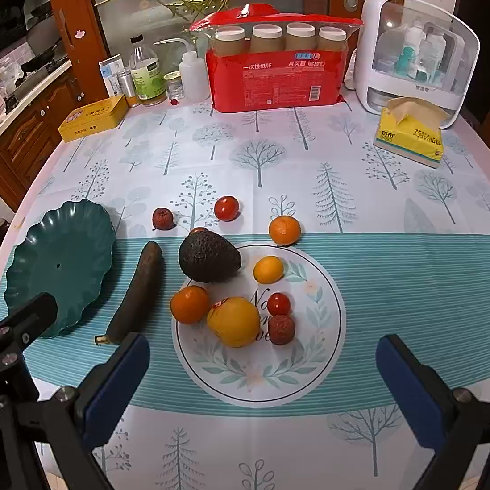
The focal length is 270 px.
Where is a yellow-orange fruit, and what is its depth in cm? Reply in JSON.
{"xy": [233, 322], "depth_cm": 25.7}
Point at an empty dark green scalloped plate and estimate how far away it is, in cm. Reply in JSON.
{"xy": [60, 266], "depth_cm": 33.6}
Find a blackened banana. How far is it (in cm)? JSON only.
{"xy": [139, 291], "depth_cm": 29.1}
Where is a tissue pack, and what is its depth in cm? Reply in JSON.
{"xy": [411, 137], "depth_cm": 40.0}
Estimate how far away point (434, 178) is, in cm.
41.1
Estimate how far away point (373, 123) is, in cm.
49.5
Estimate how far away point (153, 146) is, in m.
0.476
